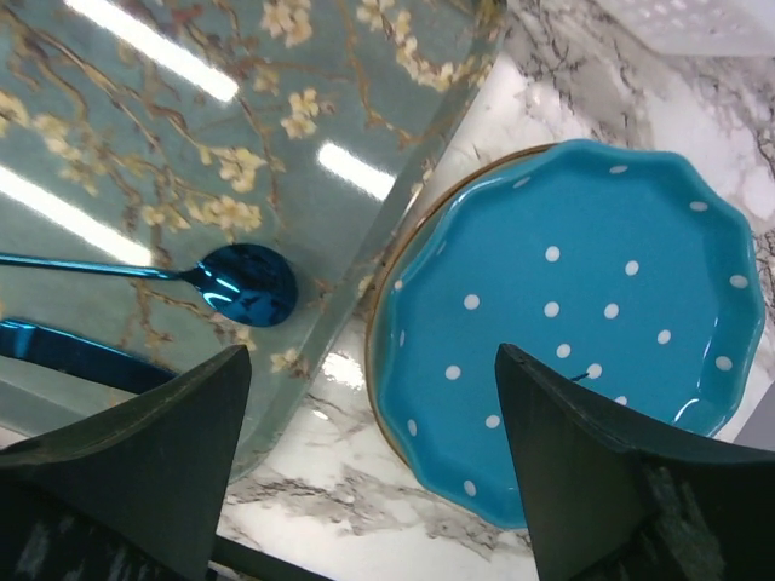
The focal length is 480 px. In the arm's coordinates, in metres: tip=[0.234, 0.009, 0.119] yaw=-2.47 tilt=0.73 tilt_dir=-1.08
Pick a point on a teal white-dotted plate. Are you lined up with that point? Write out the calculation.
Teal white-dotted plate: pixel (581, 301)
Spot straight below the gripper: (349, 304)
Offset right in the picture ≈ 0.114 m
Offset up in the picture ≈ 0.000 m
Picture right, in the arm's axes = (cos(yaw), sin(yaw)) = (cos(-2.47), sin(-2.47)) = (-0.783, -0.622)
Picture up, in the arm's axes = (-sin(yaw), cos(yaw)) = (0.622, -0.783)
Move = offset right * picture right + offset up * picture up = 0.114 * (-0.783, -0.622) + 0.000 * (0.622, -0.783) = (-0.089, -0.071) m
Goal = tip + move = (0.234, 0.009) + (-0.089, -0.071) = (0.145, -0.062) m
Distance to move = sqrt((-0.089)^2 + (-0.071)^2) = 0.114 m
Lined up (within 0.02 m)? 0.114 >= 0.02, so no
